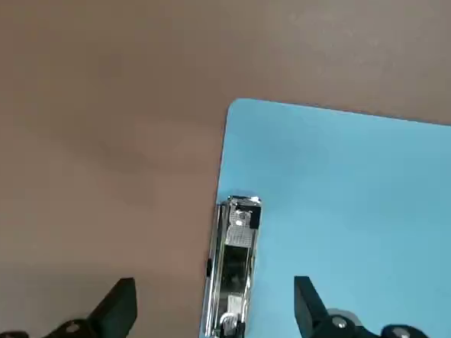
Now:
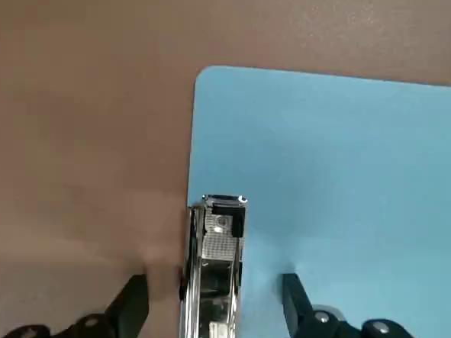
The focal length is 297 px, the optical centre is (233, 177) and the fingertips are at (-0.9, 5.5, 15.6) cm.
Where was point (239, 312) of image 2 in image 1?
[252, 289]
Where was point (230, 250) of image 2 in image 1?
[247, 239]
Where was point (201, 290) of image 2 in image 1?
[223, 270]
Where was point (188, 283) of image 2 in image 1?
[214, 264]
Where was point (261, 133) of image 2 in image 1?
[279, 152]
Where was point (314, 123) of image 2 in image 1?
[324, 146]
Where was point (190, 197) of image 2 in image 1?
[219, 198]
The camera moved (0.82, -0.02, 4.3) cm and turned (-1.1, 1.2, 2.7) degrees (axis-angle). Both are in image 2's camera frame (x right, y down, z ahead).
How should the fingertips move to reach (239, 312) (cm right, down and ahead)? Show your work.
Match in image 1: (252, 289)
Lens distortion: small
Without the rotation = (252, 289) rotated by (1.1, -1.2, -2.7) degrees = (251, 282)
Disparity in y = 282 - 312 = -30 px
Pixels from centre = 282 - 177 = 105 px
Depth = (focal length * move down - pixels from centre * move ahead) / disparity = (297 * (-0.02) - 105 * 4.3) / (-30) = (-5.94 - 451.5) / (-30) = -457.44 / (-30) = 15.2 cm
Right of the camera = (x - centre x) * depth / focal length = (239 - 233) * 15.2 / 297 = 0.3 cm
Down from the camera = (y - centre y) * depth / focal length = (312 - 177) * 15.2 / 297 = 6.9 cm
Offset = (right, down, depth) - fingertips = (0.3, 6.9, 15.2) - (-0.9, 5.5, 15.6) = (1.2, 1.4, -0.4) cm
Between the fingers? maybe
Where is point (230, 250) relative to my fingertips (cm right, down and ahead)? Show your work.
Match in image 1: (247, 239)
Lens distortion: small
Without the rotation = (247, 239) rotated by (1.1, -1.2, -2.7) degrees = (243, 232)
Disparity in y = 232 - 250 = -18 px
Pixels from centre = 232 - 177 = 55 px
Depth = (focal length * move down - pixels from centre * move ahead) / disparity = (297 * (-0.02) - 55 * 4.3) / (-18) = (-5.94 - 236.5) / (-18) = -242.44 / (-18) = 13.5 cm
Right of the camera = (x - centre x) * depth / focal length = (230 - 233) * 13.5 / 297 = -0.1 cm
Down from the camera = (y - centre y) * depth / focal length = (250 - 177) * 13.5 / 297 = 3.3 cm
Offset = (right, down, depth) - fingertips = (-0.1, 3.3, 13.5) - (-0.9, 5.5, 15.6) = (0.8, -2.2, -2.1) cm
Between the fingers? no
